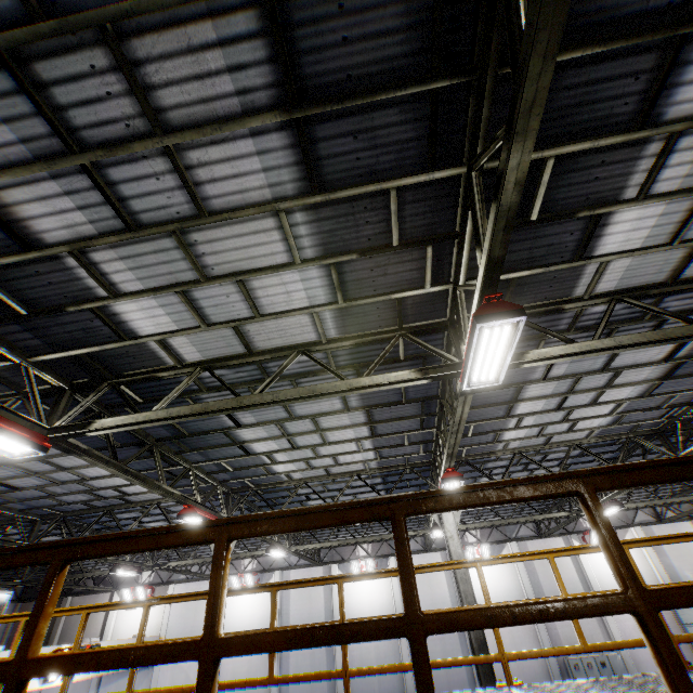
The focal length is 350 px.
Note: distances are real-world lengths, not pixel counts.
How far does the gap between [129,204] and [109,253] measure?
91 cm

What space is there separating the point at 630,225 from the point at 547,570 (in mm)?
24843

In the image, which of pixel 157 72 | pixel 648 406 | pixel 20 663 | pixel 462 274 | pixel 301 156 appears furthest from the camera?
pixel 648 406

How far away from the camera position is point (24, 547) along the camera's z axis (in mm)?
2061

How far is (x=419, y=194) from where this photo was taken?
174 inches

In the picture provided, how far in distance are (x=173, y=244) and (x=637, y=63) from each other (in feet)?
18.4

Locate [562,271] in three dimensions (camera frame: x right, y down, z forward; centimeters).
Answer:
(356, -124, 570)

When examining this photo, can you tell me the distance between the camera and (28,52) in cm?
306

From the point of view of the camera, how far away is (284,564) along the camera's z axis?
2456cm

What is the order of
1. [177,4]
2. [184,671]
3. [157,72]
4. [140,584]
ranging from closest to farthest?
[177,4] < [157,72] < [184,671] < [140,584]

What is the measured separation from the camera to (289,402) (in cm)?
595

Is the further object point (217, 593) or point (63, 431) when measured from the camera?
point (63, 431)

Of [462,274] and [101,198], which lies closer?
[101,198]

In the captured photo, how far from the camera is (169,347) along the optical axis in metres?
6.32

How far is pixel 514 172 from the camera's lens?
3.10 meters

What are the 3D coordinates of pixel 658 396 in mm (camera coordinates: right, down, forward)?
(8755, 1411, 9711)

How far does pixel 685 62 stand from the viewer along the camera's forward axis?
140 inches

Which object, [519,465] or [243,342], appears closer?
[243,342]

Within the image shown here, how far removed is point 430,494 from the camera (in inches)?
74.3

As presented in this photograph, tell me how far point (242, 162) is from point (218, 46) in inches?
40.3

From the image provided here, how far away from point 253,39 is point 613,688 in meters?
7.32

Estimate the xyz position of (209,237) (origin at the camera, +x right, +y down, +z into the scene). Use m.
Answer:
(-1.84, -1.46, 4.64)

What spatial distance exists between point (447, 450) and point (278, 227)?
6.91 metres
